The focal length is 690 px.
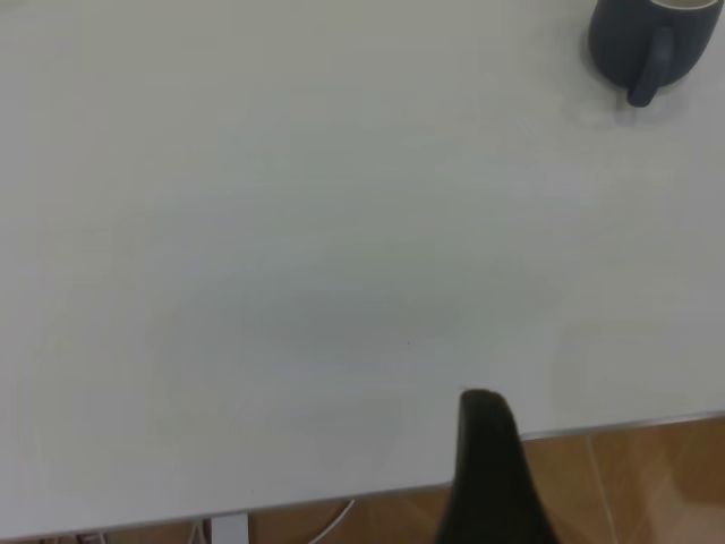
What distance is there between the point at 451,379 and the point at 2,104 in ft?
1.343

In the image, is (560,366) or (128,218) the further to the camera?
(128,218)

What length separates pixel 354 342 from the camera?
0.469 m

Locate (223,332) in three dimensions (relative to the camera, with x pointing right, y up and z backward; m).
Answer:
(-0.100, -0.036, -0.473)

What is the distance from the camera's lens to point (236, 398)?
455mm

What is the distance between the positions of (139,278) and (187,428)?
0.376 feet

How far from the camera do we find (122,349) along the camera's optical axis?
18.46 inches

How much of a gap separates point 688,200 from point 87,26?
1.631 feet

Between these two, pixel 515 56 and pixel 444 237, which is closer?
pixel 444 237

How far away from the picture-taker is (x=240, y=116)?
1.788ft

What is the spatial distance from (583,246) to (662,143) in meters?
0.112

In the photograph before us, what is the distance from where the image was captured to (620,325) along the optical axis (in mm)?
472

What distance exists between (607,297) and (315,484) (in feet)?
0.766

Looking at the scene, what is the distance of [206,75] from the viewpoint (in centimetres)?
56.2

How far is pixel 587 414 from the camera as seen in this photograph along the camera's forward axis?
1.467 feet

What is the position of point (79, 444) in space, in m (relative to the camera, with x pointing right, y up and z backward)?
(-0.184, -0.104, -0.444)

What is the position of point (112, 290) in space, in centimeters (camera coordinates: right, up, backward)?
(-17.9, -0.7, -48.6)

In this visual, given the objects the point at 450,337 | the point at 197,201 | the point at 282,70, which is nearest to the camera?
the point at 450,337

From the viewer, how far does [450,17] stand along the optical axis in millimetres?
585

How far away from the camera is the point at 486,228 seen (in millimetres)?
503

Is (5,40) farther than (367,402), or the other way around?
(5,40)

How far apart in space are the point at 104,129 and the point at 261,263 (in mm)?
171

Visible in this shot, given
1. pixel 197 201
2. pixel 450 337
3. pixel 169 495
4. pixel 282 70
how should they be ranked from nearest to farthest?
pixel 169 495, pixel 450 337, pixel 197 201, pixel 282 70
